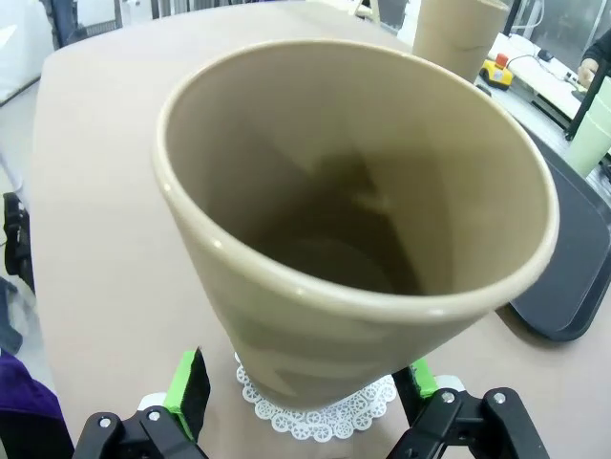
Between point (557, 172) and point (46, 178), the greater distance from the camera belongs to point (557, 172).
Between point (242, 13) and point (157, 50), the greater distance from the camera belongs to point (242, 13).
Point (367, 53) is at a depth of 3.5 inches.
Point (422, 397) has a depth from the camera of 3.8 inches.
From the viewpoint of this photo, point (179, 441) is 3.1 inches away.
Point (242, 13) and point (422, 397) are 25.9 inches apart.
